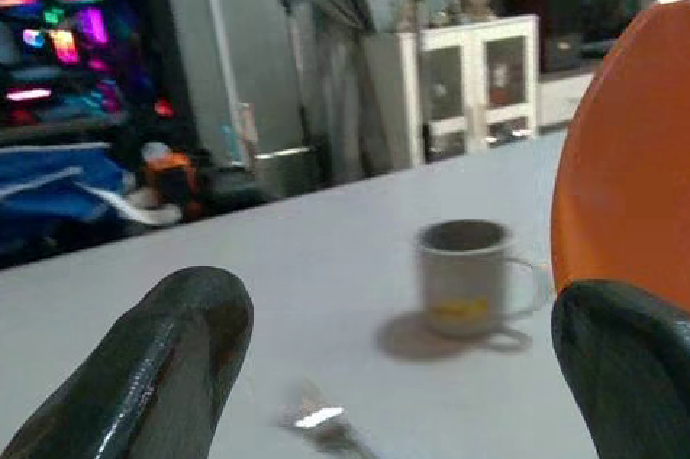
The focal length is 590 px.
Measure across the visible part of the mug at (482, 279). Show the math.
Real size ≈ 9.8 cm
Opposite edges: (473, 219), (490, 332)
Size in pixels = √((490 − 473)² + (332 − 219)²) = 114 px
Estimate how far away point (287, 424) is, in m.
0.386
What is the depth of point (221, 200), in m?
0.915
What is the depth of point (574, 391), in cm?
10.0
